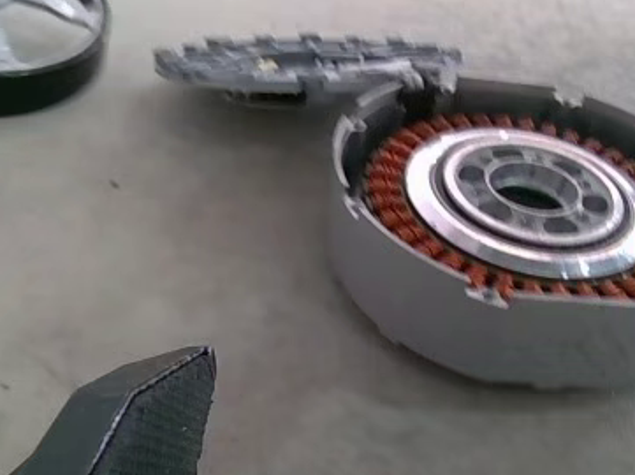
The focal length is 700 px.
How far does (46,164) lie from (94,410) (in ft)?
0.47

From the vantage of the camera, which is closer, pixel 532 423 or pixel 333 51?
pixel 532 423

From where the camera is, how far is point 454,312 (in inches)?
5.38

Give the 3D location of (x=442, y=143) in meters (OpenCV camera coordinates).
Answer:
(0.032, -0.024, 0.179)

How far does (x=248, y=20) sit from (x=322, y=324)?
6.42 inches

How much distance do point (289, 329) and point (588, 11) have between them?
0.818ft

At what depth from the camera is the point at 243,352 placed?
15.1 centimetres

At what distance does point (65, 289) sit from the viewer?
0.16m

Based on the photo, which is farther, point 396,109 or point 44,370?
point 396,109

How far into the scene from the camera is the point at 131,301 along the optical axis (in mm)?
161

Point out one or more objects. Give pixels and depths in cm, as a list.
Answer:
- housing (537, 255): 14.5 cm

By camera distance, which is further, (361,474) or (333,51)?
(333,51)

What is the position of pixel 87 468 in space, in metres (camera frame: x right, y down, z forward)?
(-0.021, 0.021, 0.064)

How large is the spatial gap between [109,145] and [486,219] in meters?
0.11

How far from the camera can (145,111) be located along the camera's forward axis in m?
0.22

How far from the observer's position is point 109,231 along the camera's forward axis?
180 millimetres

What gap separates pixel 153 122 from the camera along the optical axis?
0.722 ft

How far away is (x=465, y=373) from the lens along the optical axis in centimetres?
14.4
